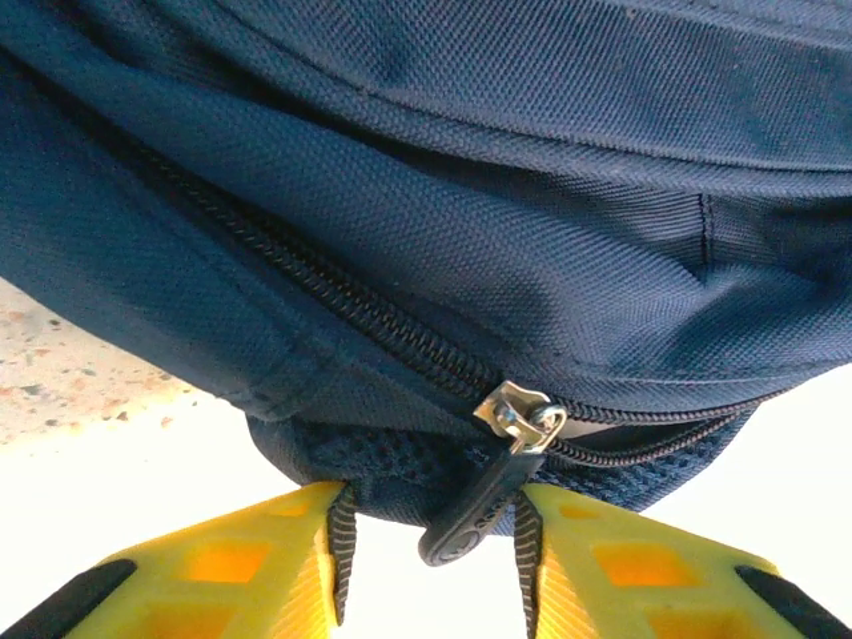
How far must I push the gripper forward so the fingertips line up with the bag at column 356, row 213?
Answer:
About 6mm.
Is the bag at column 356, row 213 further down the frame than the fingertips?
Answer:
No.
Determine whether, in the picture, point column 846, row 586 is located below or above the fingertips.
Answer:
Below.
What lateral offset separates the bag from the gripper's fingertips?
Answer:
11mm left.
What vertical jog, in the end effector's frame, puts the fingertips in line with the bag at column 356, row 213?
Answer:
52mm up.
